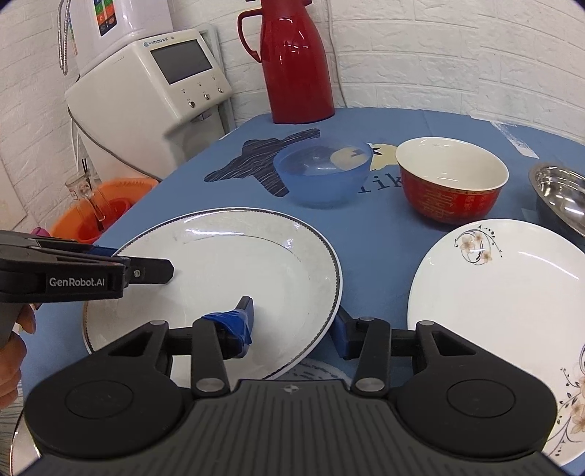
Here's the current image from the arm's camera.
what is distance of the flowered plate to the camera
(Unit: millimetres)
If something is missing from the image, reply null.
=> Around 145 mm
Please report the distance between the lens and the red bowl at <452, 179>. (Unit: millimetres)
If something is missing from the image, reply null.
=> Around 247 mm
